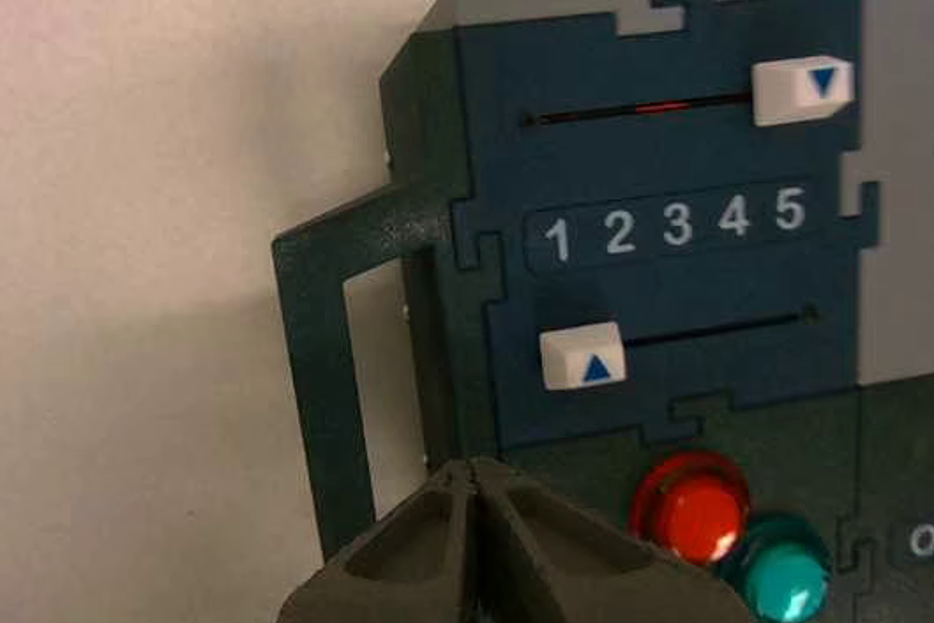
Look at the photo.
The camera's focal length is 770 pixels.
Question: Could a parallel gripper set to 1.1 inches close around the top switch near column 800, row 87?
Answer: Yes.

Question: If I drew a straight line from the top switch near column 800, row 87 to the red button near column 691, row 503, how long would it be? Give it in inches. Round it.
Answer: 4

